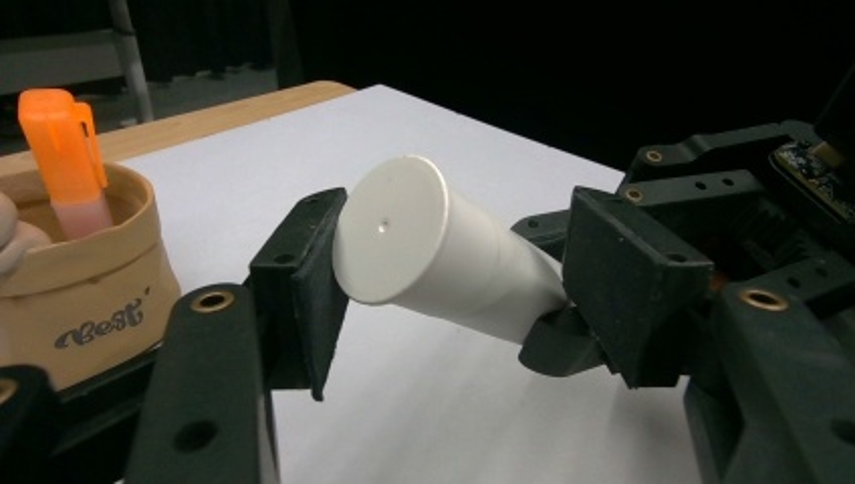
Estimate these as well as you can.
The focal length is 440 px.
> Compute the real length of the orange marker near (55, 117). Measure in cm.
Around 5.4 cm long.
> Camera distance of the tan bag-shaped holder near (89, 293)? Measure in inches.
Roughly 7.1 in.
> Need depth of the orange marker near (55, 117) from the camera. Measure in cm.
It's about 15.0 cm away.
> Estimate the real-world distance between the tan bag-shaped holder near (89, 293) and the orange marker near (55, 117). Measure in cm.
Straight line: 7.2 cm.
